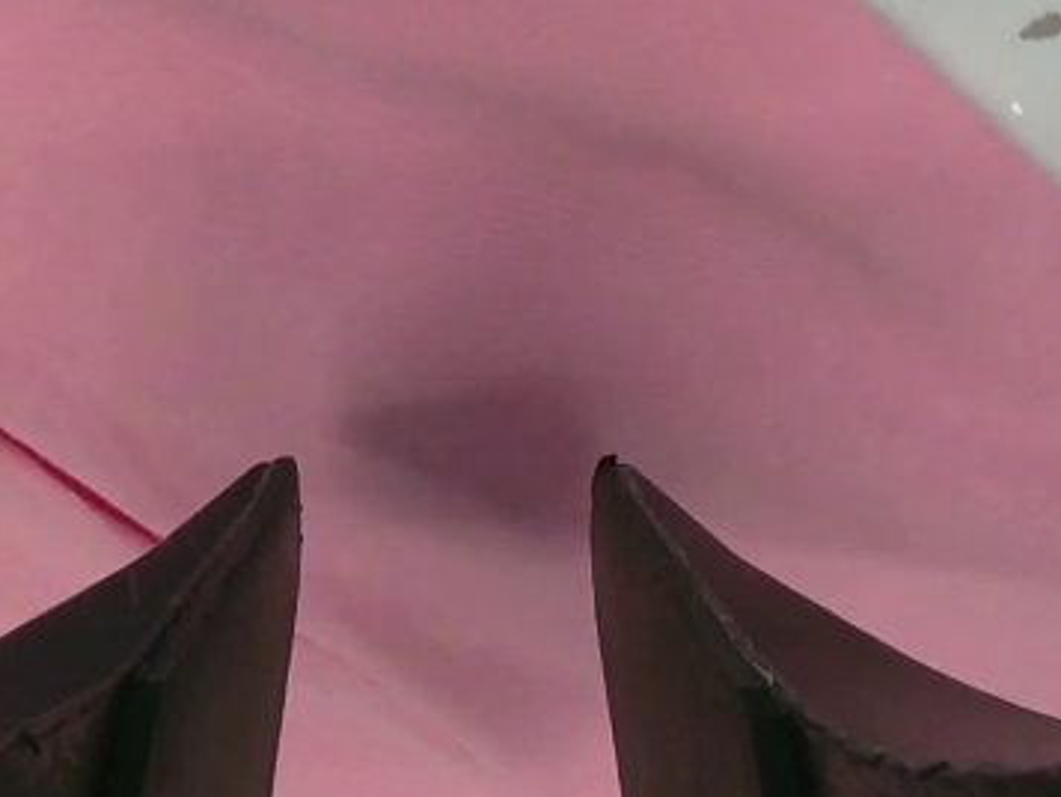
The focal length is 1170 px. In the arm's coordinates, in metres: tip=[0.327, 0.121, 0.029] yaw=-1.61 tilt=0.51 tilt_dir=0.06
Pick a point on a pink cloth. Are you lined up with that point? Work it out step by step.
Pink cloth: at (185, 22)
Where the gripper would land: (449, 424)
Offset right in the image ≈ -0.033 m
Offset up in the image ≈ 0.056 m
Image right, in the arm's axes = (cos(yaw), sin(yaw)) = (cos(-1.61), sin(-1.61)) = (-0.039, -0.999)
Image up, in the arm's axes = (-sin(yaw), cos(yaw)) = (0.999, -0.039)
Move = offset right × image right + offset up × image up = -0.033 × (-0.039, -0.999) + 0.056 × (0.999, -0.039) = (0.057, 0.031) m
Goal = tip + move = (0.327, 0.121) + (0.057, 0.031) = (0.384, 0.152) m
Length of the move = √(0.057² + 0.031²) = 0.065 m
Lined up (within 0.02 m)? 0.065 ≥ 0.02, so no
